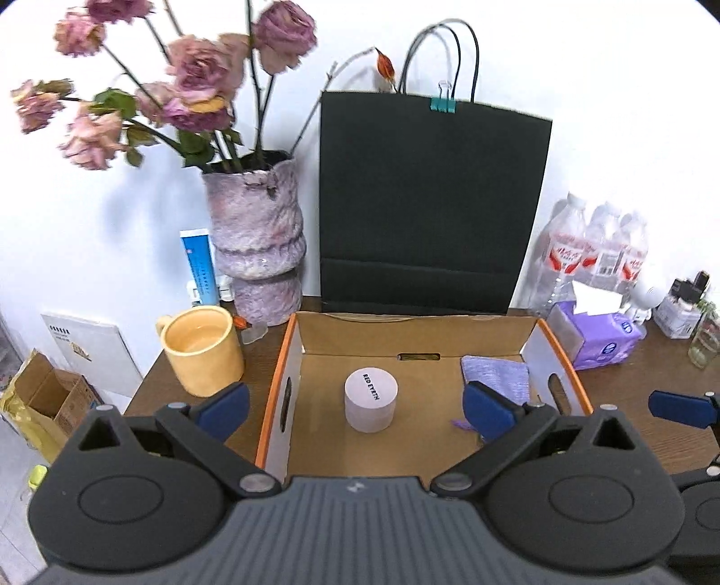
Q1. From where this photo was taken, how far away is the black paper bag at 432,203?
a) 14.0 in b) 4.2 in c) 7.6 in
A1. a) 14.0 in

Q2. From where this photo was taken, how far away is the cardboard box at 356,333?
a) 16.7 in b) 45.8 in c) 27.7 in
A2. a) 16.7 in

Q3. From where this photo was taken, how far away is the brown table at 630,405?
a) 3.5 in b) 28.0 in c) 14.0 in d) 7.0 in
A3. c) 14.0 in

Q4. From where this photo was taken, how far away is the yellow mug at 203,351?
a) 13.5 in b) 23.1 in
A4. a) 13.5 in

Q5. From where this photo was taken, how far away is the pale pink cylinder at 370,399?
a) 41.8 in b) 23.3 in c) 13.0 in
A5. c) 13.0 in

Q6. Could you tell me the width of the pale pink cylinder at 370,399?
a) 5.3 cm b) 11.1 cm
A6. a) 5.3 cm

